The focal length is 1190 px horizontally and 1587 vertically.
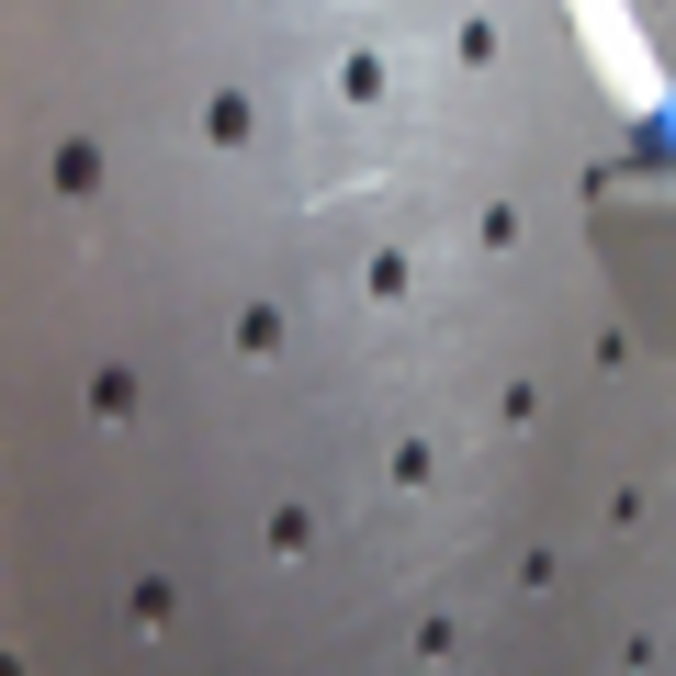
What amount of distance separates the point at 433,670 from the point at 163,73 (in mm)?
91

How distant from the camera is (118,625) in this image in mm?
169

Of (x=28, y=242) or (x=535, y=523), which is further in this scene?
(x=535, y=523)

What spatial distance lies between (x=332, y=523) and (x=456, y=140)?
52 millimetres

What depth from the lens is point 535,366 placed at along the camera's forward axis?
21.2 centimetres

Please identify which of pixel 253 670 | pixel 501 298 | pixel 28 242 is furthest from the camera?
pixel 501 298

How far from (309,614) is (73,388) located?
0.05 meters

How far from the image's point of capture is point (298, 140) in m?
0.18

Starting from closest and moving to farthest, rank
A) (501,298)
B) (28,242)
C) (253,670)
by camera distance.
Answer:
(28,242) → (253,670) → (501,298)

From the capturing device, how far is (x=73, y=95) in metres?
0.16

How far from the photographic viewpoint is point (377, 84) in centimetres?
18.9

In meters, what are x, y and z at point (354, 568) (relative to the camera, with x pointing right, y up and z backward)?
(0.003, -0.028, -0.193)

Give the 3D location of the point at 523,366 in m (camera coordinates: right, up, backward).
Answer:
(0.033, -0.004, -0.211)

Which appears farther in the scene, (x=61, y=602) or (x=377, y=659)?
(x=377, y=659)

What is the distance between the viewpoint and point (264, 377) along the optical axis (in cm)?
18.0

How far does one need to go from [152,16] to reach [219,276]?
0.03 metres

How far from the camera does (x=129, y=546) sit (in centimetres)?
16.9

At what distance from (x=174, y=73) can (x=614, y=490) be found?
0.11m

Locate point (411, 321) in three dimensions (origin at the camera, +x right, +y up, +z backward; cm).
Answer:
(1.2, 0.2, -19.5)

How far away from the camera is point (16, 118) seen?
0.15 metres

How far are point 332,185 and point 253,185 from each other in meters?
0.01

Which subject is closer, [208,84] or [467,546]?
[208,84]

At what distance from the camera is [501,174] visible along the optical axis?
204mm
